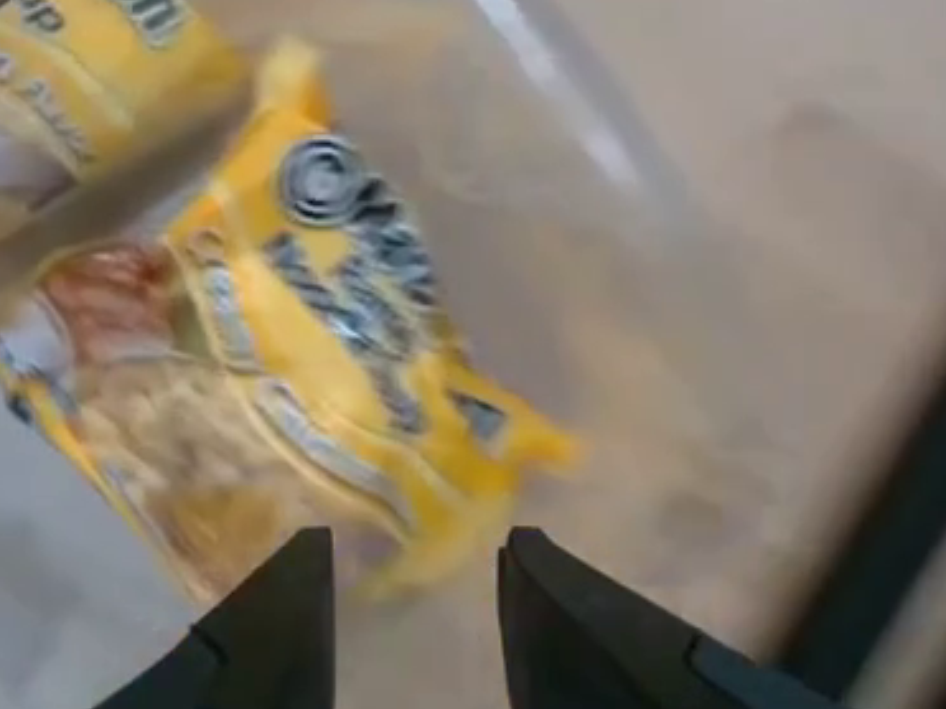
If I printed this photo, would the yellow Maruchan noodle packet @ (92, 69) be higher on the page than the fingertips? Yes.
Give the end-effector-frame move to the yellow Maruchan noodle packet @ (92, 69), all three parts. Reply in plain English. Head 7.5 cm to the left, 7.0 cm up and 12.2 cm forward.
